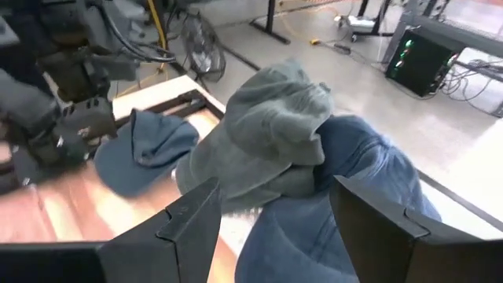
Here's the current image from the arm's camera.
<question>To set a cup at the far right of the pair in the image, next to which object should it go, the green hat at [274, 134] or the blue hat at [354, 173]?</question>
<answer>the blue hat</answer>
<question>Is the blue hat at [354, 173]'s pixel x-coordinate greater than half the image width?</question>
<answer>yes</answer>
